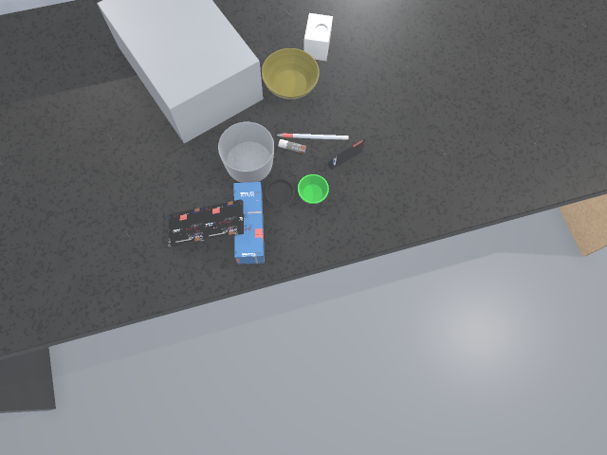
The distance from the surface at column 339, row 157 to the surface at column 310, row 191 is 3 in.
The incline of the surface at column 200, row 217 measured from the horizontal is 22 degrees.
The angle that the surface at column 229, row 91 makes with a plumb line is 0 degrees.
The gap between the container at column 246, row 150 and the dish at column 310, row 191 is 2 in.
